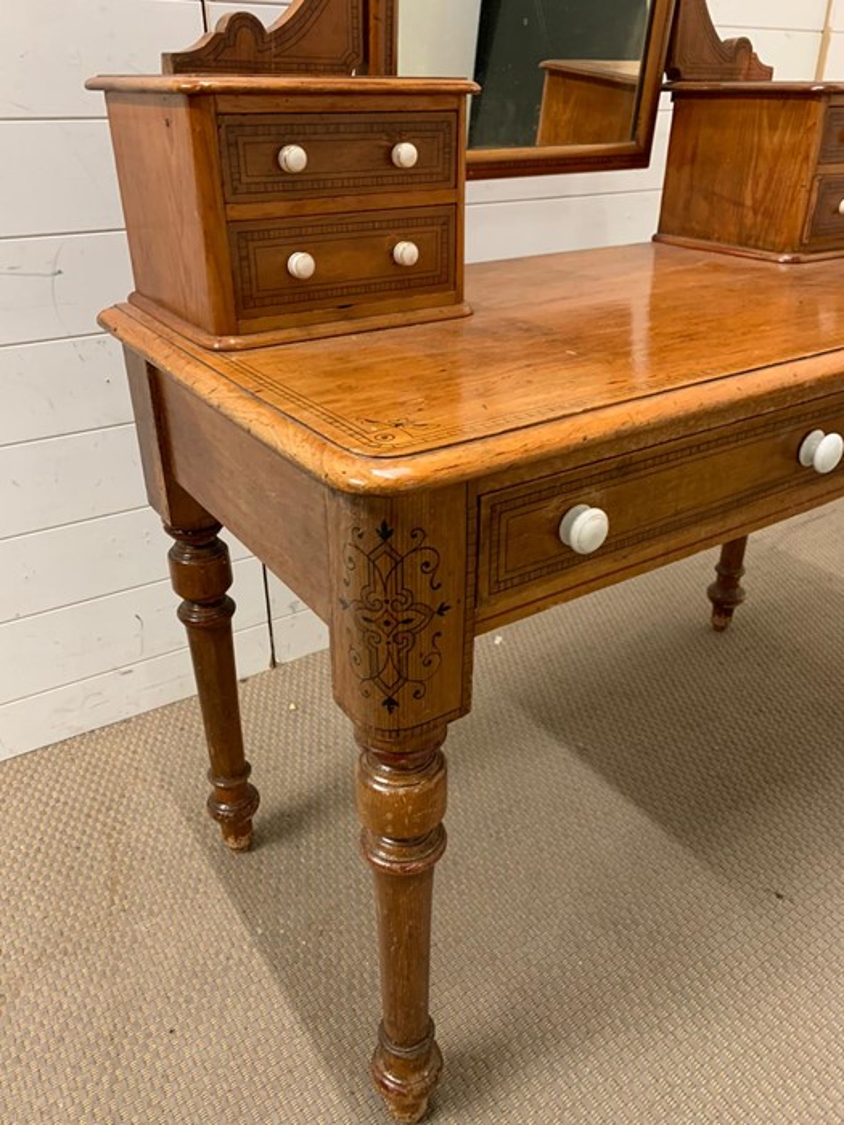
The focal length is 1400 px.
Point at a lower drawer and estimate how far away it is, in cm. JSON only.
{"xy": [343, 262], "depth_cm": 150.3}
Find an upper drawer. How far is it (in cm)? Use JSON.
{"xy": [336, 155], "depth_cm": 146.0}
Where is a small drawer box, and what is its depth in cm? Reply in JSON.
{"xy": [291, 201], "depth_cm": 144.6}
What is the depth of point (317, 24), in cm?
167.1
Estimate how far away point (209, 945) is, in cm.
180.6
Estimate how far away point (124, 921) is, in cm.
184.3
